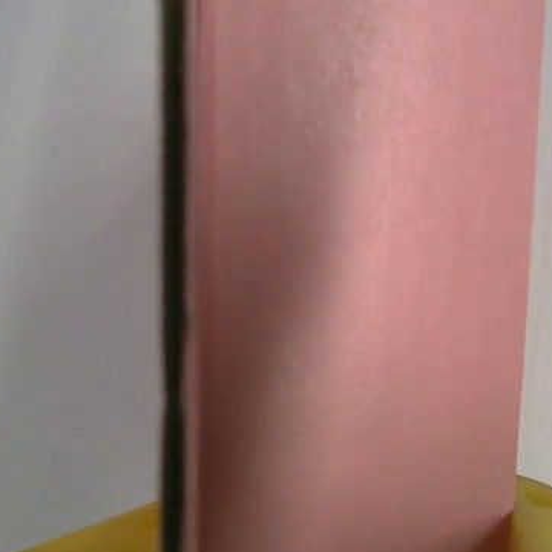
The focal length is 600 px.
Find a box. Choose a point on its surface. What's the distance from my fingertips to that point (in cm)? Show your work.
Where the fingertips would meet: at (337, 515), depth ≈ 9.3 cm
Box: at (353, 310), depth ≈ 6.5 cm
Ahead = object depth - fingertip depth = 6.5 - 9.3 = -2.8 cm
Right of the fingertips ≈ 0.1 cm
Down from the fingertips ≈ -3.3 cm
Distance = √(ahead² + right² + down²) = √((-2.8)² + 0.1² + (-3.3)²) = 4.3 cm
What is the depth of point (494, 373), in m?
0.070
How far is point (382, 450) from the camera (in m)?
0.067
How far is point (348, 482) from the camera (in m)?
0.066
